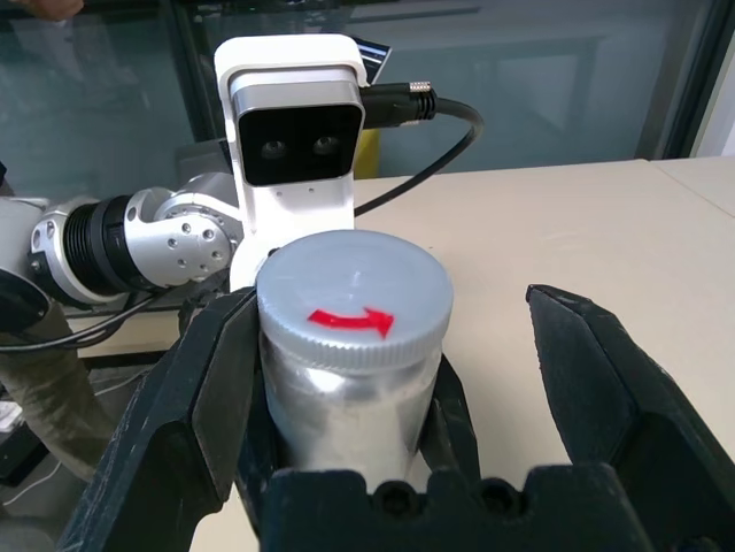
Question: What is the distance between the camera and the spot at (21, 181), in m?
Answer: around 1.019 m

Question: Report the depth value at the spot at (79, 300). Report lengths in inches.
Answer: around 10.8 in

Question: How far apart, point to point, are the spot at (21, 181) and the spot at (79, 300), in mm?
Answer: around 983 mm

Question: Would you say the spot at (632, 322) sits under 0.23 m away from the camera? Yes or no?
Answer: no

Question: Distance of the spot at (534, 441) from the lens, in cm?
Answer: around 30.8 cm

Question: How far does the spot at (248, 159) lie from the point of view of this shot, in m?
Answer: around 0.181 m

